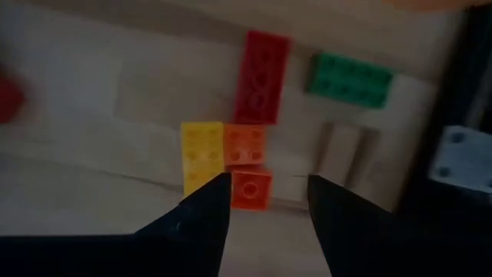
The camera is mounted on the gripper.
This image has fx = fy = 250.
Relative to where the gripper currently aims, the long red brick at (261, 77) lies 0 cm to the left and 3 cm up.
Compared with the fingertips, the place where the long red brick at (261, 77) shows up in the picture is higher.
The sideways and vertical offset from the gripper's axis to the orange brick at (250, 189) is 1 cm to the left and 5 cm down.
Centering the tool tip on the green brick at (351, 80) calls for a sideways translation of 7 cm to the right.
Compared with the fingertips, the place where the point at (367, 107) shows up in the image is higher.
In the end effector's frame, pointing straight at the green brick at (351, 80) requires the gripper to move up.
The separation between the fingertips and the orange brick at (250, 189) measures 9 cm.
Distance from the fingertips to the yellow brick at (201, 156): 9 cm.
